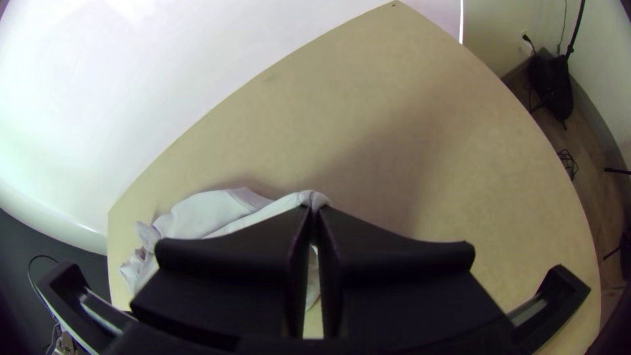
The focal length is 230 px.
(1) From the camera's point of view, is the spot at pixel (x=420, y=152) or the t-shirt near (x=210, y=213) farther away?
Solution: t-shirt near (x=210, y=213)
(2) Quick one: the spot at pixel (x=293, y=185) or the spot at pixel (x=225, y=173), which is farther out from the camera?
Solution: spot at pixel (x=225, y=173)
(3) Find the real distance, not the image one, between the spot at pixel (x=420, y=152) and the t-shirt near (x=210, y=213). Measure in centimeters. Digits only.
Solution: 29.6
